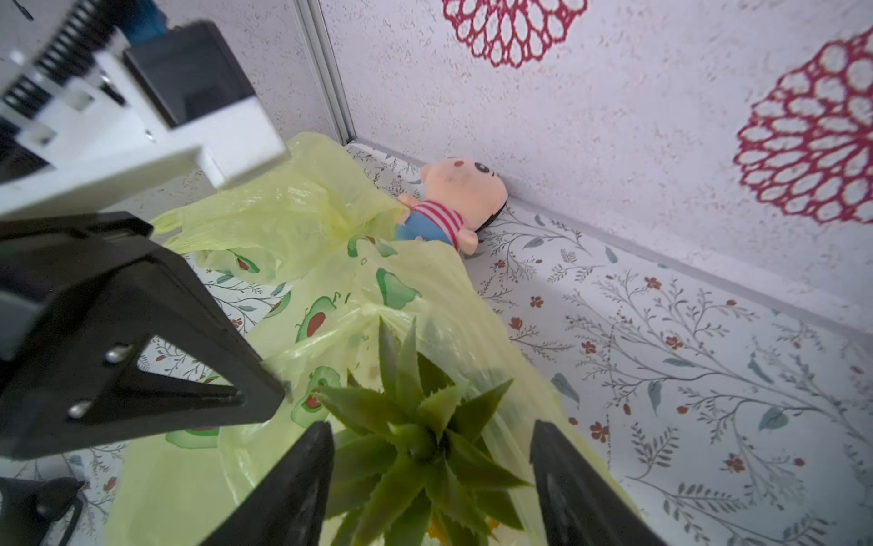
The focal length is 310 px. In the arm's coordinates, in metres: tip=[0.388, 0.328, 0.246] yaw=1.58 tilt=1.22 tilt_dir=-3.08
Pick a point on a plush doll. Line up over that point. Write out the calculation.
Plush doll: pixel (449, 199)
Where the gripper would land: (467, 525)
Gap right in the picture ≈ 0.002 m
Gap up in the picture ≈ 0.306 m
Picture right, in the arm's axes = (cos(yaw), sin(yaw)) = (cos(1.58), sin(1.58)) = (-0.009, 1.000)
Picture up, in the arm's axes = (-sin(yaw), cos(yaw)) = (-1.000, -0.009)
Move = gap right × picture right + gap up × picture up = 0.002 × (-0.009, 1.000) + 0.306 × (-1.000, -0.009) = (-0.306, -0.001) m
Target = tip + move = (0.388, 0.328) + (-0.306, -0.001) = (0.082, 0.327) m
Length of the move = √((-0.306)² + (-0.001)²) = 0.306 m
Lined up before the move (within 0.02 m)? 0.306 ≥ 0.02, so no
